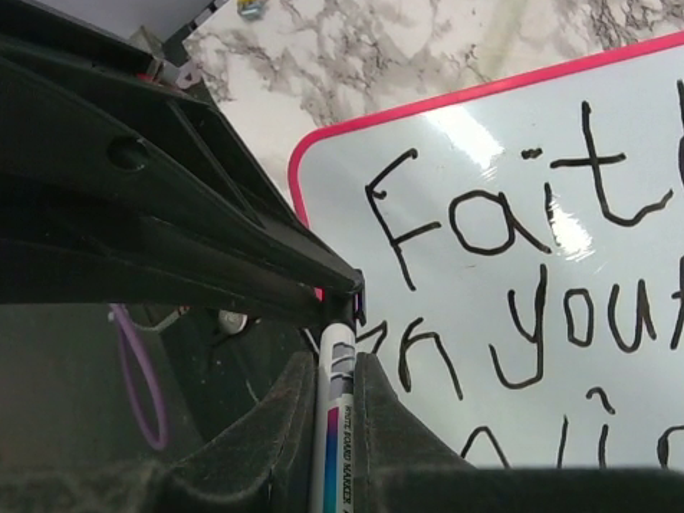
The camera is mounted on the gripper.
Input: In the actual world, the surface at (x=15, y=367) is how far from the surface at (x=16, y=206)?
Output: Somewhere around 21.4 inches.
Input: What is the depth value of the surface at (x=278, y=408)?
Output: Close to 3.9 inches.
Input: Report the depth value at the surface at (x=16, y=206).
Output: Roughly 5.6 inches from the viewpoint.
Input: Guess how far the surface at (x=105, y=420) is from the lens.
Output: About 20.8 inches from the camera.
Input: Identify the one closer to the camera: the surface at (x=416, y=253) or the surface at (x=15, y=367).
Output: That's the surface at (x=416, y=253).
Input: From the camera, how far is the surface at (x=357, y=25)?
Output: The depth is 21.0 inches.
Input: How much distance lies between the surface at (x=278, y=408) and the surface at (x=357, y=25), point to point?
Output: 19.6 inches
